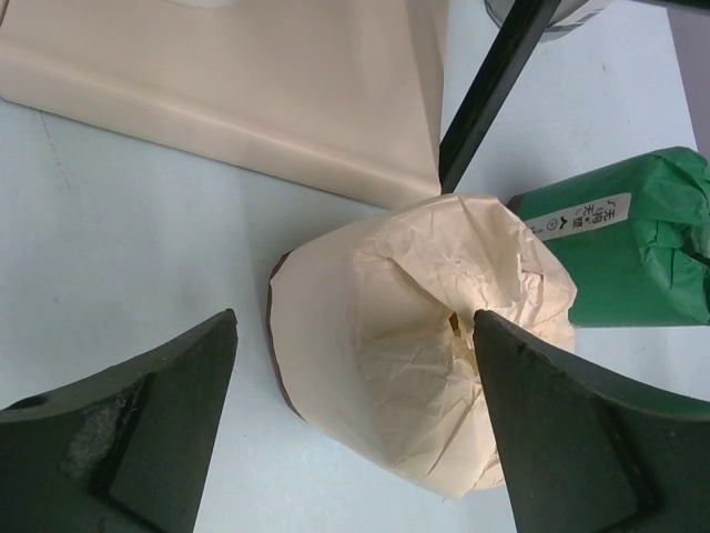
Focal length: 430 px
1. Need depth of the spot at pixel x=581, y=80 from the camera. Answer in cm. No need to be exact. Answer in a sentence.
The spot at pixel x=581, y=80 sits 43 cm from the camera.
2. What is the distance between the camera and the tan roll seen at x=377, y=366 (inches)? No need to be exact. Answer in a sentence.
Relative to the camera, the tan roll seen at x=377, y=366 sits at a depth of 6 in.
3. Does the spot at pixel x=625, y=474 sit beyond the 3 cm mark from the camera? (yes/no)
Yes
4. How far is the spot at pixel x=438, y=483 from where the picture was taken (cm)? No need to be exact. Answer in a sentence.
From where the picture was taken, the spot at pixel x=438, y=483 is about 15 cm away.
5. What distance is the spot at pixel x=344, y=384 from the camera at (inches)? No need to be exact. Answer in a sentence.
The spot at pixel x=344, y=384 appears at a camera distance of 6 in.
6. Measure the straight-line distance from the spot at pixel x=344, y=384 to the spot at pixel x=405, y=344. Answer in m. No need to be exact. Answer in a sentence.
The segment joining the spot at pixel x=344, y=384 and the spot at pixel x=405, y=344 has a length of 0.03 m.
